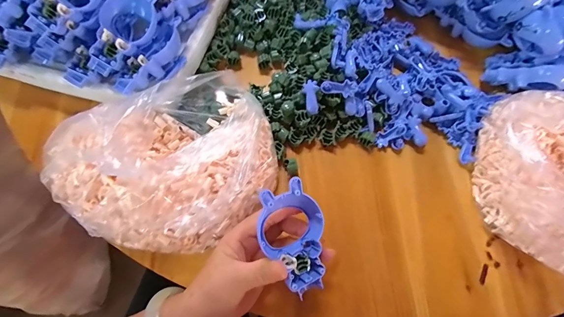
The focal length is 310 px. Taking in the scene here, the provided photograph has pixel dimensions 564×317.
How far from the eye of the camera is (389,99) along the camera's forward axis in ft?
1.204

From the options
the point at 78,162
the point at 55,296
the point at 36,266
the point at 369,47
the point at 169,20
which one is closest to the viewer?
the point at 78,162

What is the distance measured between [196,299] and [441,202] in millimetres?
281

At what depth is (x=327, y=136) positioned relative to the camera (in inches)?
14.41

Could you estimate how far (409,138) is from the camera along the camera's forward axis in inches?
14.56

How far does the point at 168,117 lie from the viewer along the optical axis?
0.344 m

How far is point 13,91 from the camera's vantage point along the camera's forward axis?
400 millimetres

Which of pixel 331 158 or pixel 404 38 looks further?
pixel 404 38

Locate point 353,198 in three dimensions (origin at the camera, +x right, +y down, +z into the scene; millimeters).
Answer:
(81, 45, 350)

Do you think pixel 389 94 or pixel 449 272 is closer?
pixel 449 272

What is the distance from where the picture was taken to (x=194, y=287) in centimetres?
27.5

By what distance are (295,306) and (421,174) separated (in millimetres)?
208

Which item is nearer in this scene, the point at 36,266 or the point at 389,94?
the point at 389,94

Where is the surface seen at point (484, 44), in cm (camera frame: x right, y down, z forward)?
(27.4, -15.5, 41.7)

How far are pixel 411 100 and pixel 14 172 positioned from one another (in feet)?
2.372

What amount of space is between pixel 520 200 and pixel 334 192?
0.607 feet

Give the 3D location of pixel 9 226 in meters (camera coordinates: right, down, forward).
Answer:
(-0.582, 0.145, 0.654)

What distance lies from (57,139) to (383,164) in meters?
0.355

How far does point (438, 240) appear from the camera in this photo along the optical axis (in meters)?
0.337

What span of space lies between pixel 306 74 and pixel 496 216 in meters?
0.262

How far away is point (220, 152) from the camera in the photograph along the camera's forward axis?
322 millimetres

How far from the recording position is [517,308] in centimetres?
31.4

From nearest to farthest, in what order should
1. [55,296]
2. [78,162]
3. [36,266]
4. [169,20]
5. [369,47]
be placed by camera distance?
1. [78,162]
2. [169,20]
3. [369,47]
4. [36,266]
5. [55,296]
